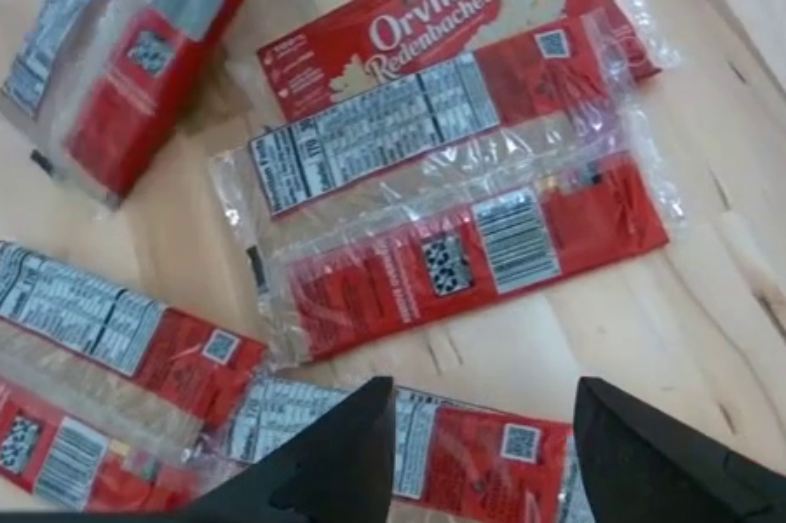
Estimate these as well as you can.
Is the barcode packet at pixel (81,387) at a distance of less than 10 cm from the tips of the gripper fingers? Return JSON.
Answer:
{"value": false}
